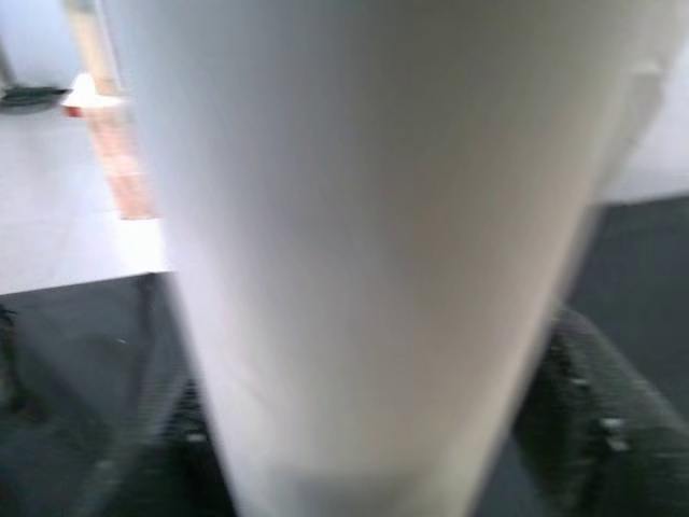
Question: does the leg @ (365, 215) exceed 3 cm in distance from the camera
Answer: yes

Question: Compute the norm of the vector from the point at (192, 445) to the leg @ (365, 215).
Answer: 4.1 cm

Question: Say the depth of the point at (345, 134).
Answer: 4.0 cm

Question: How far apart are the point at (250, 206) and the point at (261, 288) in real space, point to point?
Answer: 1.0 cm

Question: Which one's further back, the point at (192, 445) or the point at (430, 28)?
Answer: the point at (192, 445)

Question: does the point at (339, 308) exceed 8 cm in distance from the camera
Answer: no

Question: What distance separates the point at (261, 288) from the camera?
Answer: 5.1 cm

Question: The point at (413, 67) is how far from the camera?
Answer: 3.8 cm

